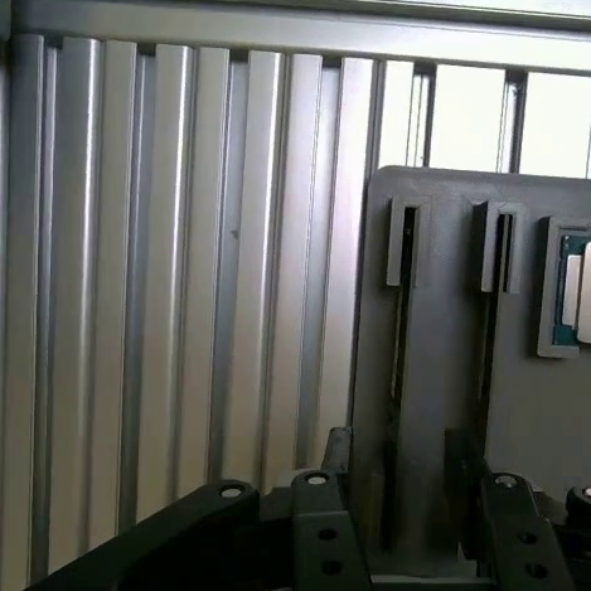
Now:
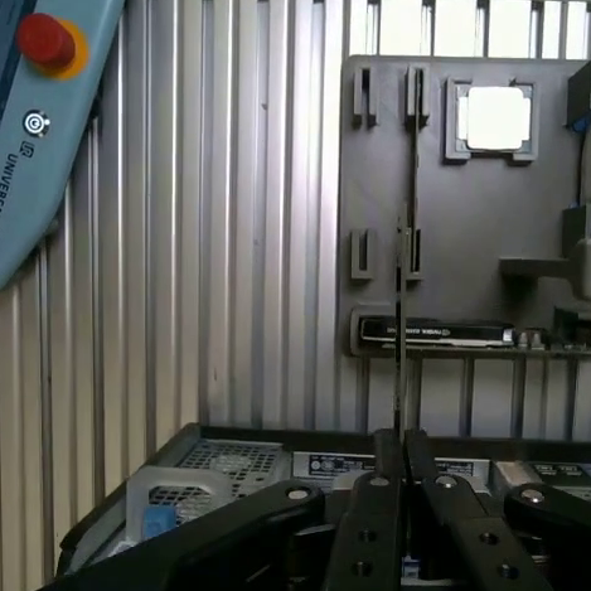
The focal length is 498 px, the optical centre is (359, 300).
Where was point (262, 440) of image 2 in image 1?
out of view
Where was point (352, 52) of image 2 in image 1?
[384, 153]
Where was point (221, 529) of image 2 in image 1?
on the gripper
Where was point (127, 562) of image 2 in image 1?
on the gripper
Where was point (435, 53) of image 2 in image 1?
[524, 165]
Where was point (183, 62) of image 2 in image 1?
[100, 157]
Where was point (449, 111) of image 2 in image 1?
[548, 274]
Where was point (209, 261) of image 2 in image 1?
[133, 484]
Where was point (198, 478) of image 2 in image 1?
out of view
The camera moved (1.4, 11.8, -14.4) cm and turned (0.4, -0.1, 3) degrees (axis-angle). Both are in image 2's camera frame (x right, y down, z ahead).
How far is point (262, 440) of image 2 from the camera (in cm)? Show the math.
Match in image 1: out of view, so can't triangulate
Depth ≈ 36.9 cm
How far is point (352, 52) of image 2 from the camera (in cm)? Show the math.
Match in image 1: (384, 153)
Lens distortion: small
Without the rotation = (384, 153) rotated by (-0.4, 0.1, -3) degrees = (377, 156)
Shift in y = 156 − 52 = 104 px
Pixels from centre = 156 − 300 = -144 px
Depth = (focal length × move down − pixels from centre × move ahead) / shift = (498 × 11.8 − (-144) × (-14.4)) / 104 = (5876.4 − 2073.6) / 104 = 3802.8 / 104 = 36.6 cm
